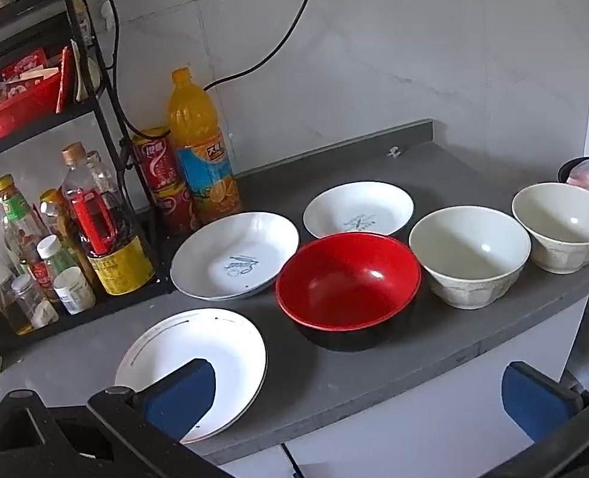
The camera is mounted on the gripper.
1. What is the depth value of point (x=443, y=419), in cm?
56.0 cm
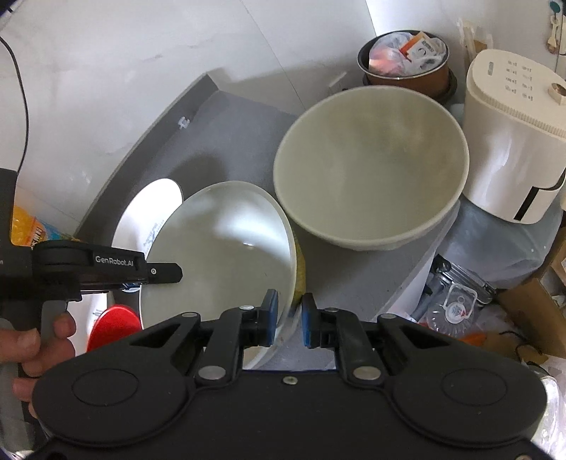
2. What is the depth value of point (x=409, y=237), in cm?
14.2 cm
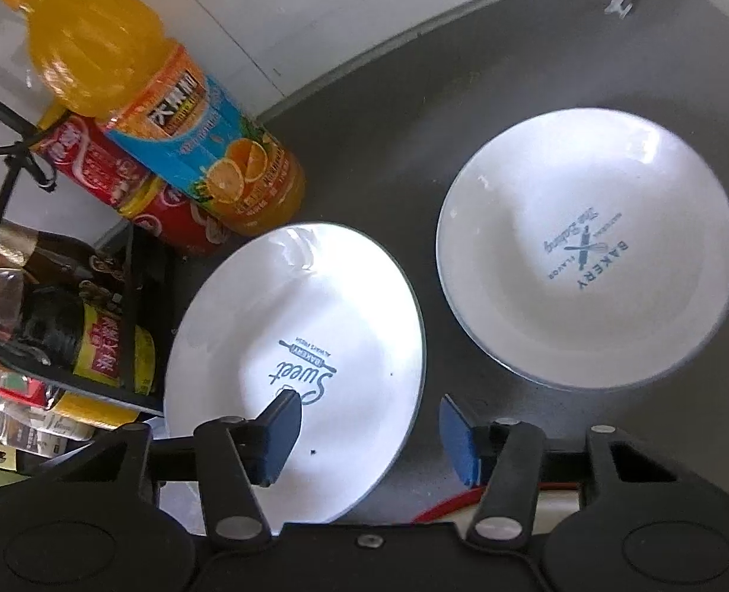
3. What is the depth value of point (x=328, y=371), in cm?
28.1 cm
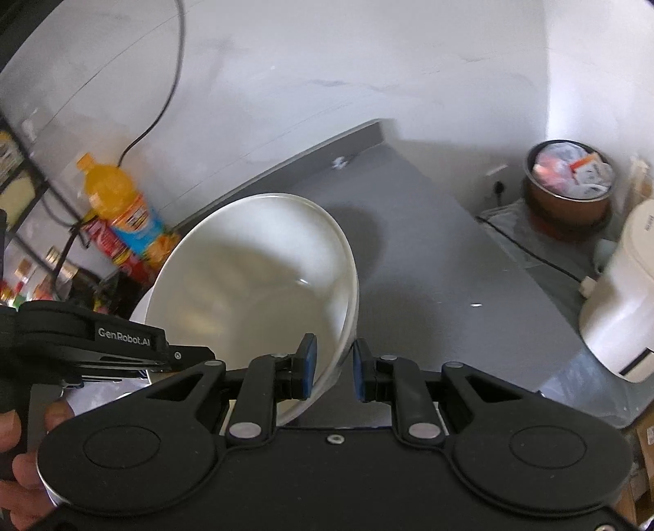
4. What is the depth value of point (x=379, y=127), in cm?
52.8 cm
